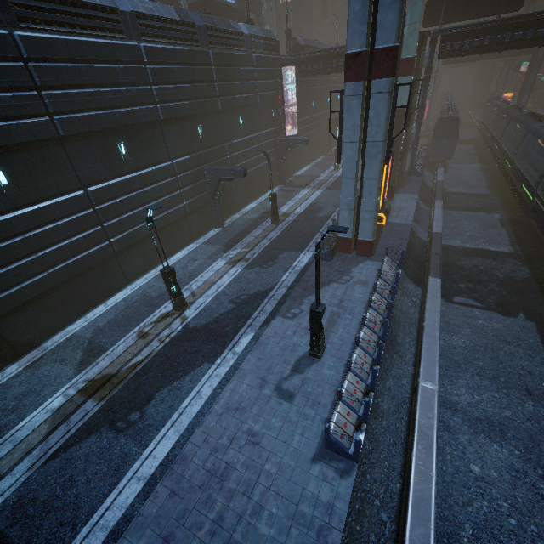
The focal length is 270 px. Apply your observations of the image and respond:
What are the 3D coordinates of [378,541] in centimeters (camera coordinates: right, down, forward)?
(278, 704, 710)

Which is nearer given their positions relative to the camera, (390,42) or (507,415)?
(507,415)

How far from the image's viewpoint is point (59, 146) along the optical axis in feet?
40.8

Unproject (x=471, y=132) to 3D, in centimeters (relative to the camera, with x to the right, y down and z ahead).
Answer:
(3888, -2728, 5306)

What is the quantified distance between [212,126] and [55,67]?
1049 cm

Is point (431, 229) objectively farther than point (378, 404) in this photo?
Yes

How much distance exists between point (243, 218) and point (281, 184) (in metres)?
9.73

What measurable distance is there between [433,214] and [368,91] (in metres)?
13.1

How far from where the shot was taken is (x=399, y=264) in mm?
15383

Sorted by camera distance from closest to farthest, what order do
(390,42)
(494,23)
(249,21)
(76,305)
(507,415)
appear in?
(507,415) → (390,42) → (76,305) → (494,23) → (249,21)

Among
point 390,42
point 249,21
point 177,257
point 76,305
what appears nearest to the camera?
point 390,42

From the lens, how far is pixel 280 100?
94.5 ft

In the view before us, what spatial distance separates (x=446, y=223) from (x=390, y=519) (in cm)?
2120

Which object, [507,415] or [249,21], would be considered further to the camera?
[249,21]

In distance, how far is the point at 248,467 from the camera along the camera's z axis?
8.01 m

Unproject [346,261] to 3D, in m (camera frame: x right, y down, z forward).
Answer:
(4.58, -0.65, 16.75)

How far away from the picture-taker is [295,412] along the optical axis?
922cm

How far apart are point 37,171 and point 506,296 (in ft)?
77.2

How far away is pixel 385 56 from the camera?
37.8 ft

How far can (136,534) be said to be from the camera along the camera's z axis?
6.99 m

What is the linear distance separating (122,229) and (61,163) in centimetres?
413

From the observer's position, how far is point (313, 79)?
3459 cm

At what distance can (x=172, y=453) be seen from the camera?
852 centimetres
